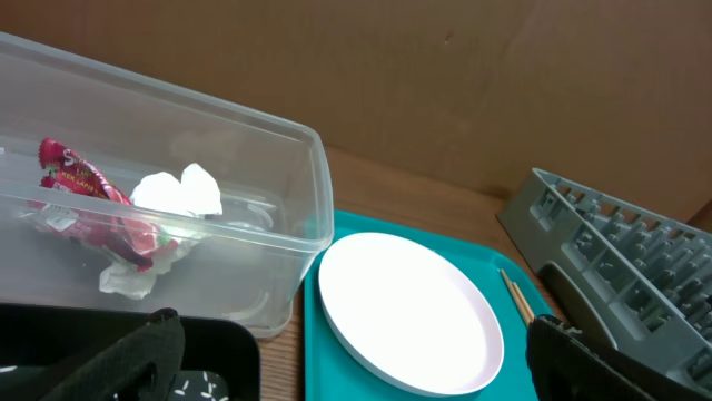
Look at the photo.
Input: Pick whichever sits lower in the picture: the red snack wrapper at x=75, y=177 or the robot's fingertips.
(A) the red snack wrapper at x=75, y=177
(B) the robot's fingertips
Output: B
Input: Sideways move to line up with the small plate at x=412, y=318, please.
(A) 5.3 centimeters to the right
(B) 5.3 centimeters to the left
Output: A
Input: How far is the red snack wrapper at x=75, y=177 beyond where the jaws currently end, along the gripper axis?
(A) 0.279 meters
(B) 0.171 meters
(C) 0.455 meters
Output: B
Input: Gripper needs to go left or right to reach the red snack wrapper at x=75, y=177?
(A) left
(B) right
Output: A
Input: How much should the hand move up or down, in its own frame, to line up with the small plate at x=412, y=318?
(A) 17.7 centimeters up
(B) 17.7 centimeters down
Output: B
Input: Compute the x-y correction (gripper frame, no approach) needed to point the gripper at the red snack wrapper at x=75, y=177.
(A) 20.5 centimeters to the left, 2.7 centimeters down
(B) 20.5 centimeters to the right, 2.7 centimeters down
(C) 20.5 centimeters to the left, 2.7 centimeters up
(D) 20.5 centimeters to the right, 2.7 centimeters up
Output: A
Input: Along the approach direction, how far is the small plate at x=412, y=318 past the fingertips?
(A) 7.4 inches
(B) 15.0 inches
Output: A
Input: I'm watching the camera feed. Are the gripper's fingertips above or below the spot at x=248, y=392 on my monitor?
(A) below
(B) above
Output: B
